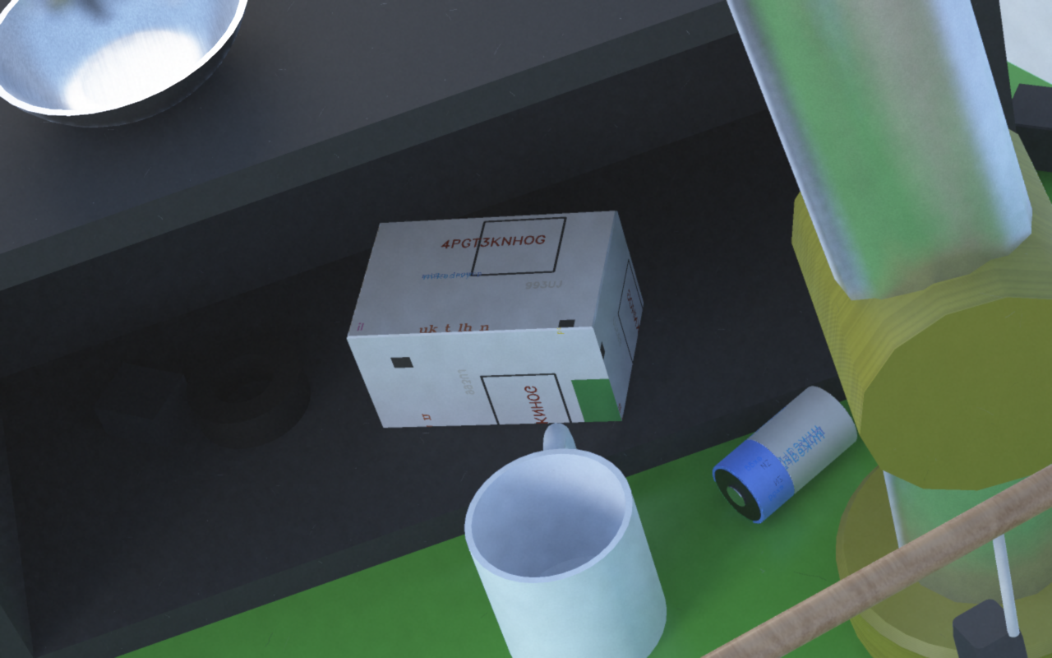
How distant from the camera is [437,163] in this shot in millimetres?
1288

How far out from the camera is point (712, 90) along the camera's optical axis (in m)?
1.300

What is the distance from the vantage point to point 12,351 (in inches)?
51.28

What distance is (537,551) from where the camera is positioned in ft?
3.759

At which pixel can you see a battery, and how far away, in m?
(785, 454), 1.136 m

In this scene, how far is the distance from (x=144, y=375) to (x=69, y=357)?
0.072 m

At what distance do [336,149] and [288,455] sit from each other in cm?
24.9

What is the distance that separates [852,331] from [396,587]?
1.057ft

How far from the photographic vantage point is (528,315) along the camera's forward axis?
115.9cm

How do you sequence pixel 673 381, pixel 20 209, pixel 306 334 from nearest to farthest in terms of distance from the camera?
1. pixel 20 209
2. pixel 673 381
3. pixel 306 334

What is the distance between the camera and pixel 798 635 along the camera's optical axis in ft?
2.366

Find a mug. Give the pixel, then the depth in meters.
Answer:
[560,535], 1.144 meters

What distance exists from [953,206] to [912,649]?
0.774ft

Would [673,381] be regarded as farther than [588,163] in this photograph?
No

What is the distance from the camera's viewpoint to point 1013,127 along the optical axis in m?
1.100

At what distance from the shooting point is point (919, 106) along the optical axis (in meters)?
0.854

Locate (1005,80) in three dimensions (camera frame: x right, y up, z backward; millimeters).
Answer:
(205, 106, -1081)

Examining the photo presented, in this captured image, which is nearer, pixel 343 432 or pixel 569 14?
pixel 569 14

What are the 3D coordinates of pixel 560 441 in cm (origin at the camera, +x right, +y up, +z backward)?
(1.5, -5.0, -112.3)
